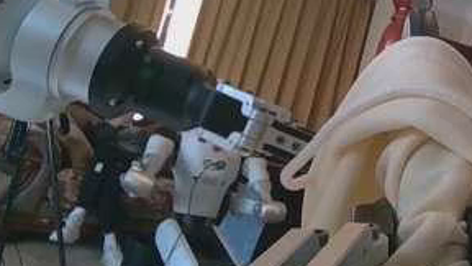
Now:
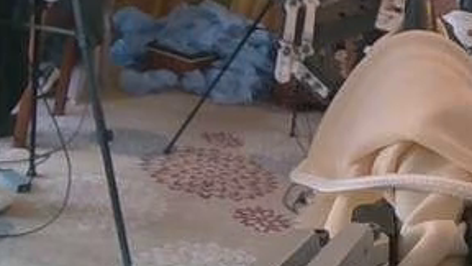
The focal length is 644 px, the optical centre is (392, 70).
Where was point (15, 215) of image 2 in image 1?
out of view
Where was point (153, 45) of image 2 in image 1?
out of view
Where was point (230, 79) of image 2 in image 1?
out of view
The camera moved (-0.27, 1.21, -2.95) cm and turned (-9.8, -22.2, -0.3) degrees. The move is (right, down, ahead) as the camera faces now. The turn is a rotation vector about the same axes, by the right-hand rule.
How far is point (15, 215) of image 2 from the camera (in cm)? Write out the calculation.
In image 1: out of view, so can't triangulate
Estimated depth ≈ 193.8 cm
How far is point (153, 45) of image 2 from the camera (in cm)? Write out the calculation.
In image 1: out of view, so can't triangulate
Estimated depth ≈ 371.2 cm
